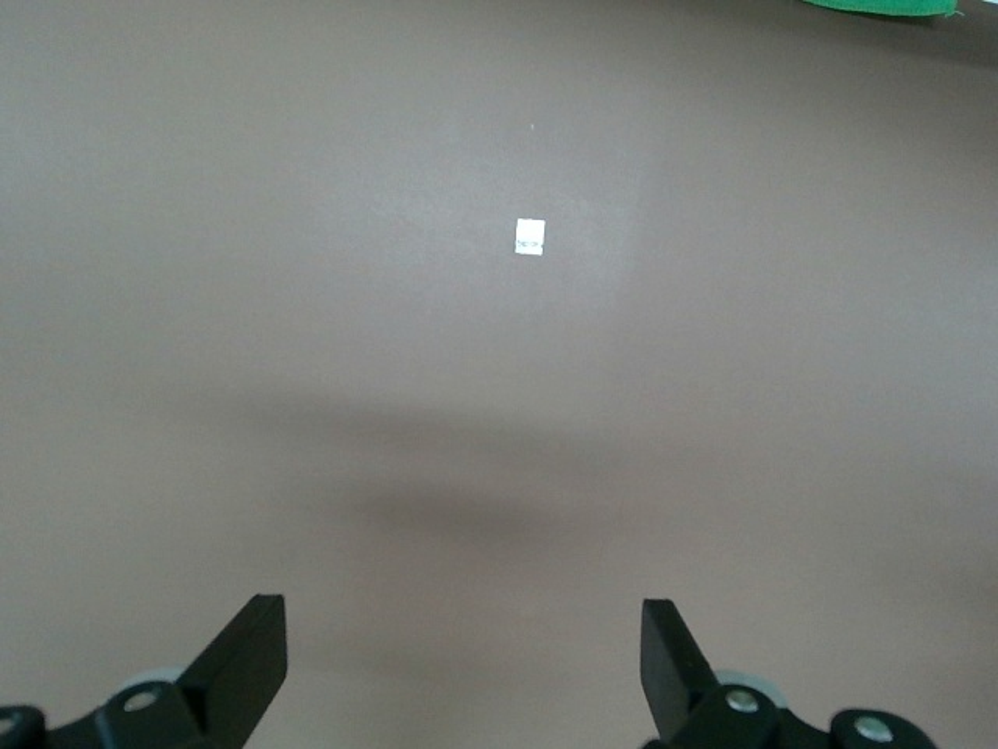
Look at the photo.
(1) As viewed from the wrist camera, by how much is the small white label at (527, 227) above or below the gripper's line? Tell me briefly.
Solution: About 0.165 metres up.
(2) What's the along-axis gap between the gripper tips and the small white label at (527, 227)? Tell me briefly.
Solution: 0.386 metres along the approach axis.
(3) How far should you strafe to line up with the small white label at (527, 227)? Tell me briefly.
Solution: 0.031 metres to the right or so.
